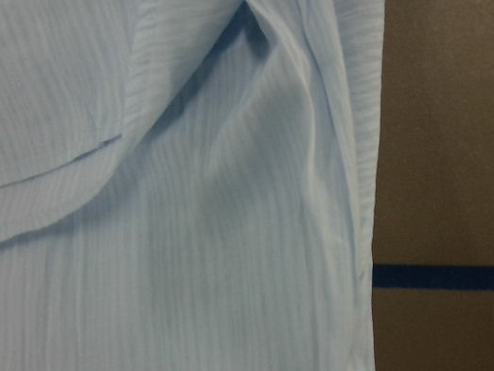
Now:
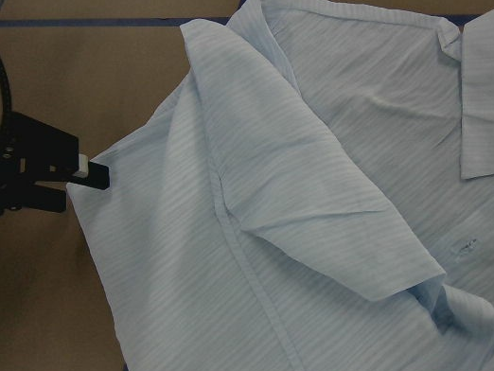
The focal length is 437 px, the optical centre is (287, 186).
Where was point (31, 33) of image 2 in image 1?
out of view
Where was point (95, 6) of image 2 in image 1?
out of view
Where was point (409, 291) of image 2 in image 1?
out of view
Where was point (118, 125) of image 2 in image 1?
out of view
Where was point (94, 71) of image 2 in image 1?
out of view
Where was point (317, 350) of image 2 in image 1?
out of view
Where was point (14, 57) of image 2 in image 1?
out of view
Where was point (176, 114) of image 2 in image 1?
out of view
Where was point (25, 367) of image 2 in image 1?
out of view
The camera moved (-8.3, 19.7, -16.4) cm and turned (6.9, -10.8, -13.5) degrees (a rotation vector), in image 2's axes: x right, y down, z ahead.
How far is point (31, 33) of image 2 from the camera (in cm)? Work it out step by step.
Match in image 1: out of view, so can't triangulate
Estimated depth ≈ 53.0 cm
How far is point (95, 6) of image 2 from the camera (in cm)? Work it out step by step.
Match in image 1: out of view, so can't triangulate
Estimated depth ≈ 49.7 cm
